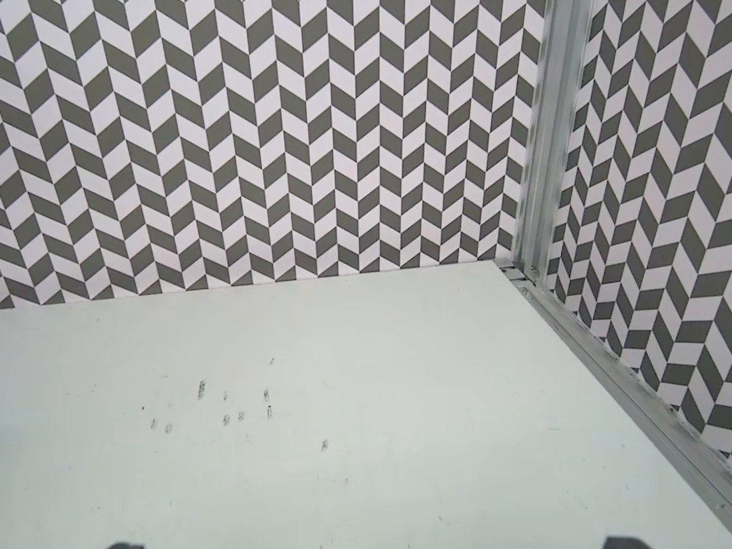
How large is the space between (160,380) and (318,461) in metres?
0.154

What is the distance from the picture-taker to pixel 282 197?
49.0 cm

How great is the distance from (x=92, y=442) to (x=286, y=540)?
0.158 metres

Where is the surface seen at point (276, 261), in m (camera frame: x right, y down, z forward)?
(-0.099, -0.013, 0.517)

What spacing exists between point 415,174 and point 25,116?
1.232ft

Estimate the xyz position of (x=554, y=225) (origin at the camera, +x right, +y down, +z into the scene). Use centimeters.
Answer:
(21.1, -5.1, 54.3)

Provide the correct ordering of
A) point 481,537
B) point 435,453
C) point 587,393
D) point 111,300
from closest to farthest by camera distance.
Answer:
point 481,537
point 435,453
point 587,393
point 111,300

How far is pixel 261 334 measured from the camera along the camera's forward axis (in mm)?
423

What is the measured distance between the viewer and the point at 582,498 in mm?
285

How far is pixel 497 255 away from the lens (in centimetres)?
58.0

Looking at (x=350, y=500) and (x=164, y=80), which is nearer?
(x=350, y=500)

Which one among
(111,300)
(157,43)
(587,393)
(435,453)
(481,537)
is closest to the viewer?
(481,537)

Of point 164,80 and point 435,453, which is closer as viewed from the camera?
point 435,453

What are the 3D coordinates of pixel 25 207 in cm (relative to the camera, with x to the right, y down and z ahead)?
(-32.9, -6.0, 43.5)

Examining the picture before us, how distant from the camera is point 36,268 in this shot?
459 millimetres

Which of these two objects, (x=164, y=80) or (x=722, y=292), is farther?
(x=164, y=80)

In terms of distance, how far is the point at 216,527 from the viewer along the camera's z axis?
10.20 inches

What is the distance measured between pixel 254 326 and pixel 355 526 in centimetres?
21.6

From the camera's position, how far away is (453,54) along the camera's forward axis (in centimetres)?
47.1

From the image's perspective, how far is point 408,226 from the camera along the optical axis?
0.536m

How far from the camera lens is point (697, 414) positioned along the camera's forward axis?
37.5cm

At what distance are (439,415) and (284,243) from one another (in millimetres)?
254
